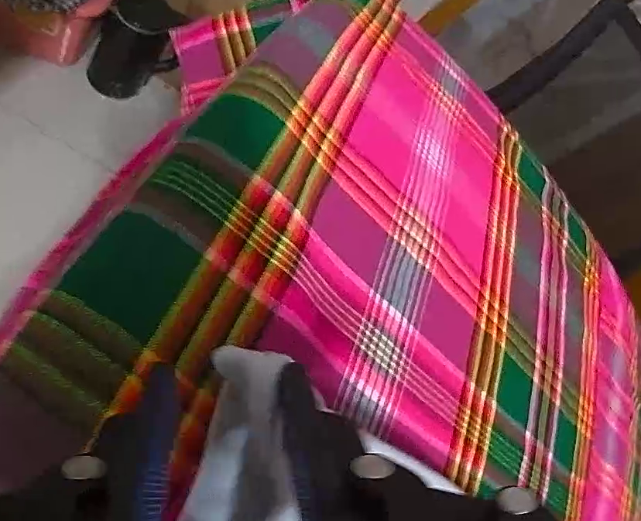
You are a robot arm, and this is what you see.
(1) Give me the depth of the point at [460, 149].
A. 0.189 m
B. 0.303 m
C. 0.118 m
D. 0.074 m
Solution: B
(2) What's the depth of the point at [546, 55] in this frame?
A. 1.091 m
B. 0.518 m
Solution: B
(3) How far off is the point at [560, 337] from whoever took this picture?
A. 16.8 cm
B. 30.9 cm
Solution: B
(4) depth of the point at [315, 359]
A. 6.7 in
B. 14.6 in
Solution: A
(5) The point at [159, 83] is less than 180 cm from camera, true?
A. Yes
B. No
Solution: A
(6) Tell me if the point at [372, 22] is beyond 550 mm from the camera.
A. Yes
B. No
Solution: B
